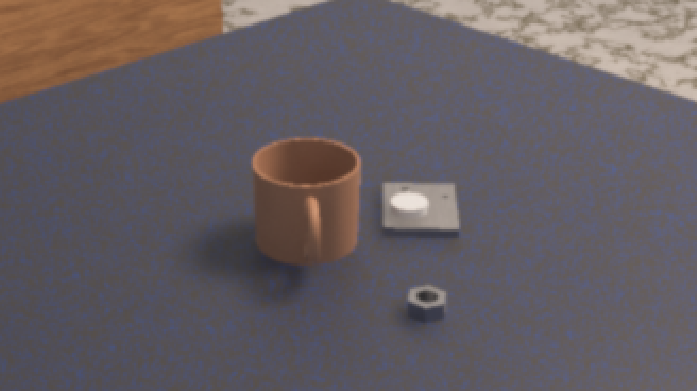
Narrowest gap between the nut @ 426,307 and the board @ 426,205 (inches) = 3.6
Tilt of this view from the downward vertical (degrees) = 62
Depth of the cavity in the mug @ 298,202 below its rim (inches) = 2.5
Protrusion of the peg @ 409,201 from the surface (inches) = 0.3
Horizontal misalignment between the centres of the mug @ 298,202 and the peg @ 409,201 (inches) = 3.5
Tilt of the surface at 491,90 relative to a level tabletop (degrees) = 0
